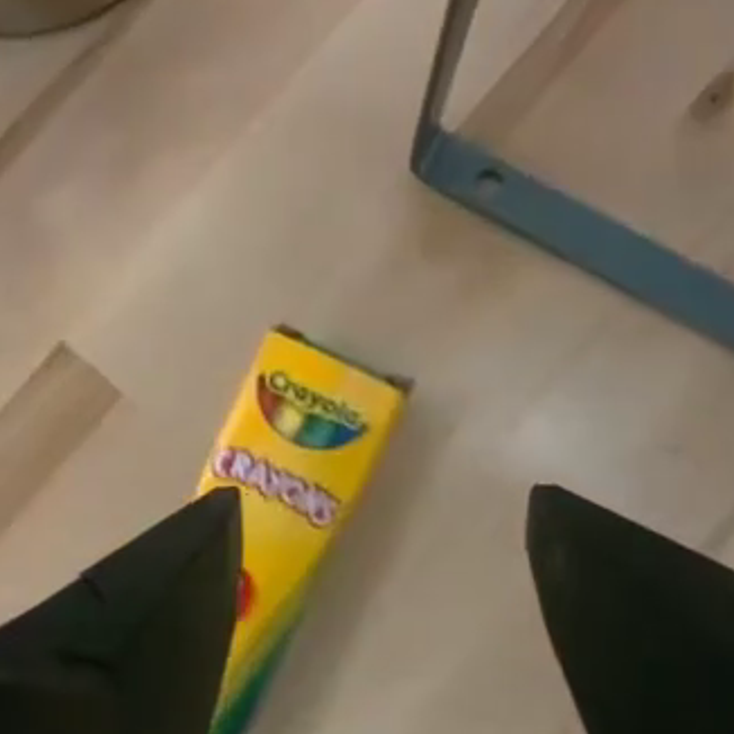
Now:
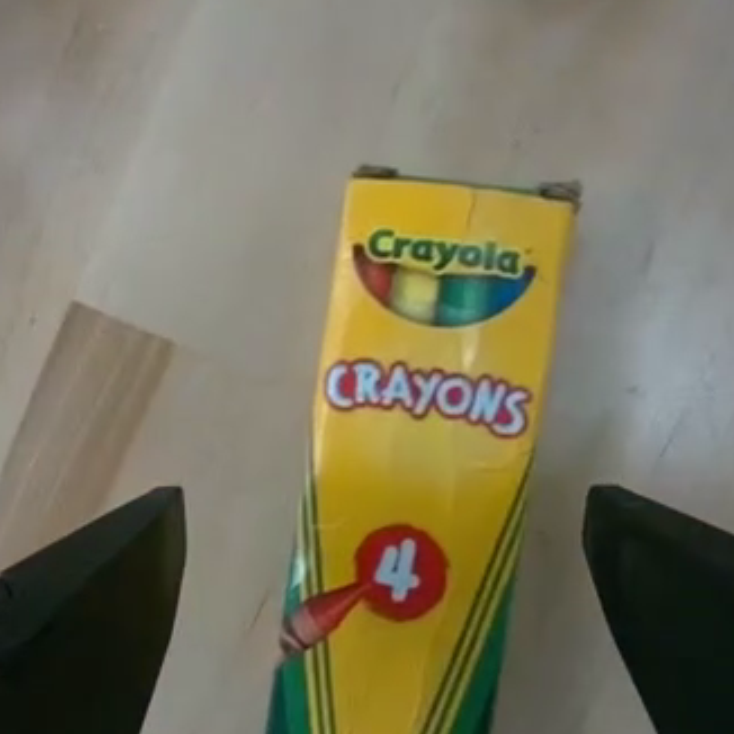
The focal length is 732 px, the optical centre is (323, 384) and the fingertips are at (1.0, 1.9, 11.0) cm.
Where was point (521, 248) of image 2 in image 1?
[362, 411]
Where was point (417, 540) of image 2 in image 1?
[245, 580]
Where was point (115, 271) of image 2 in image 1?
[99, 329]
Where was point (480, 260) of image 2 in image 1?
[335, 411]
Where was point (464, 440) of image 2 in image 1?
[291, 522]
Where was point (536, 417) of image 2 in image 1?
[341, 519]
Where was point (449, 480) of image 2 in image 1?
[274, 545]
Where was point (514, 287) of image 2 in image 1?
[351, 434]
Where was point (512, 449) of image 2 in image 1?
[318, 535]
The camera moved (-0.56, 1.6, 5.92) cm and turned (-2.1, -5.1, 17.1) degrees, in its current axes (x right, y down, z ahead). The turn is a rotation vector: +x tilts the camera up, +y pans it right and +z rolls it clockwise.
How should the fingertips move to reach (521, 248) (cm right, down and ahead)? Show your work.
Match in image 1: (362, 411)
Lens distortion: small
Corrected for the turn = (362, 411) rotated by (2.1, 5.1, -17.1) degrees = (429, 362)
Shift in y = 362 - 248 = 114 px
Pixels from centre = 362 - 384 = -22 px
Depth = (focal length * move down - pixels from centre * move ahead) / shift = (732 * 1.6 - (-22) * 5.92) / 114 = (1171.2 - (-130.24)) / 114 = 1301.44 / 114 = 11.4 cm
Right of the camera = (x - centre x) * depth / focal length = (521 - 323) * 11.4 / 732 = 3.1 cm
Down from the camera = (y - centre y) * depth / focal length = (248 - 384) * 11.4 / 732 = -2.1 cm
From the fingertips = (right, down, depth) - fingertips = (3.1, -2.1, 11.4) - (1.0, 1.9, 11.0) = (2.1, -4.0, 0.4) cm
Between the fingers? no
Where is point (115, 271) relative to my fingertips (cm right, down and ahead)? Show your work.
Match in image 1: (99, 329)
Lens distortion: small
Corrected for the turn = (99, 329) rotated by (2.1, 5.1, -17.1) degrees = (157, 361)
Shift in y = 361 - 271 = 90 px
Pixels from centre = 361 - 384 = -23 px
Depth = (focal length * move down - pixels from centre * move ahead) / shift = (732 * 1.6 - (-23) * 5.92) / 90 = (1171.2 - (-136.16)) / 90 = 1307.36 / 90 = 14.5 cm
Right of the camera = (x - centre x) * depth / focal length = (115 - 323) * 14.5 / 732 = -4.1 cm
Down from the camera = (y - centre y) * depth / focal length = (271 - 384) * 14.5 / 732 = -2.2 cm
From the fingertips = (right, down, depth) - fingertips = (-4.1, -2.2, 14.5) - (1.0, 1.9, 11.0) = (-5.1, -4.1, 3.5) cm
Between the fingers? no
